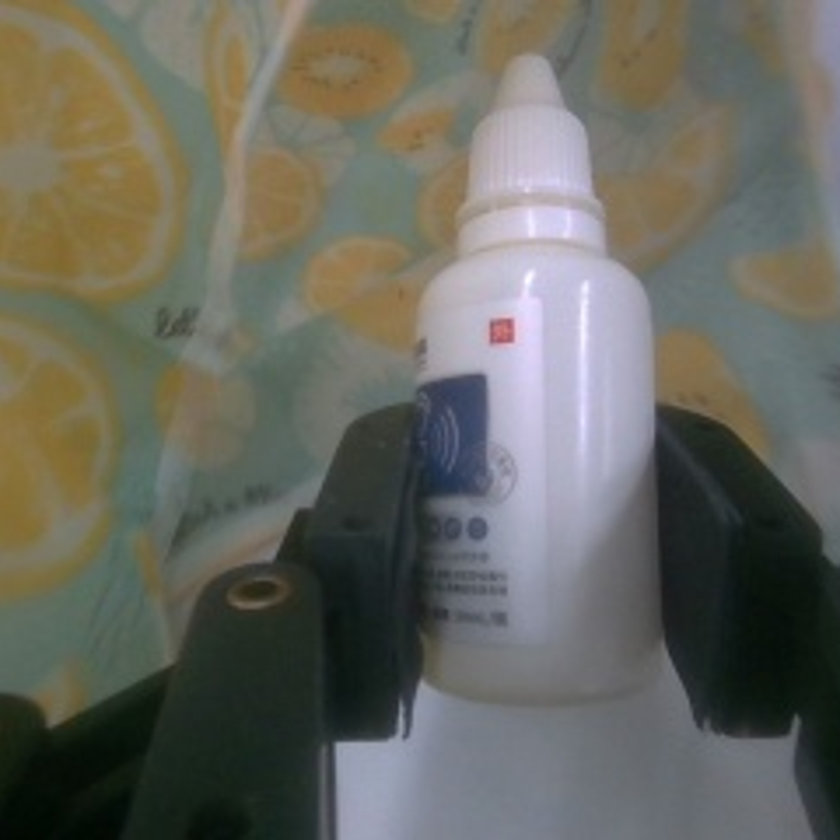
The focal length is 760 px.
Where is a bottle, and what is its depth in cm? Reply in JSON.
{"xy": [537, 554], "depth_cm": 8.9}
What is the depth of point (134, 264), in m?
0.20
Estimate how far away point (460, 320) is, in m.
0.09
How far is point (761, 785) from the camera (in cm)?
16.2
